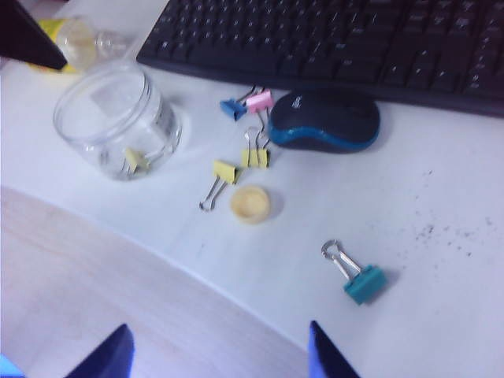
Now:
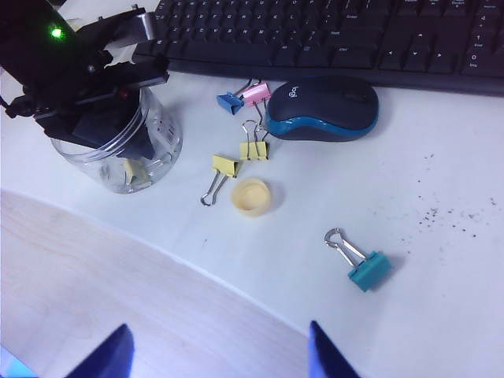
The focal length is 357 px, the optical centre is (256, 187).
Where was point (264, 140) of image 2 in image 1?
[265, 148]
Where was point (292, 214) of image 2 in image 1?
[290, 224]
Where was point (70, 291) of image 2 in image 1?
[62, 290]
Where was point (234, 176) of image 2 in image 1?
[234, 182]
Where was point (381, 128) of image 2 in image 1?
[381, 143]
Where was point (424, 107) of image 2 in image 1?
[425, 124]
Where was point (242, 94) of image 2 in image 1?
[246, 100]
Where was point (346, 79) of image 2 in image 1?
[349, 93]
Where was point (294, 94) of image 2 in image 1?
[298, 105]
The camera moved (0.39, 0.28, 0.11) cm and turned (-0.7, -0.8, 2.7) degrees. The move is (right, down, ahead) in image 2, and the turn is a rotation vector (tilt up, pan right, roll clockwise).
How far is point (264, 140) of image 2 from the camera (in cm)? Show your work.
Same point in image 1: (265, 148)
Lens distortion: small
Corrected for the turn = (265, 148) rotated by (0.7, 0.8, -2.7) degrees = (268, 143)
Parallax in x = 268 - 264 = 4 px, too small to triangulate
Estimated depth ≈ 33.5 cm
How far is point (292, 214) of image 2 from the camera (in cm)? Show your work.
Same point in image 1: (290, 224)
Lens distortion: small
Corrected for the turn = (290, 224) rotated by (0.7, 0.8, -2.7) degrees = (297, 218)
Parallax in x = 297 - 292 = 5 px, too small to triangulate
Estimated depth ≈ 29.0 cm
